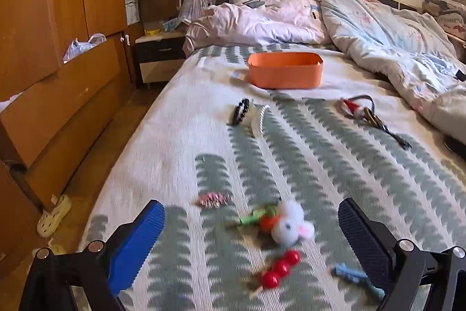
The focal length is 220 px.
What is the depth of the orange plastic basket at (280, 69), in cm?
55.6
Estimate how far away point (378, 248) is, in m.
0.065
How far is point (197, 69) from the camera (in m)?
0.679
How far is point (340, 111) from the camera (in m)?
0.445
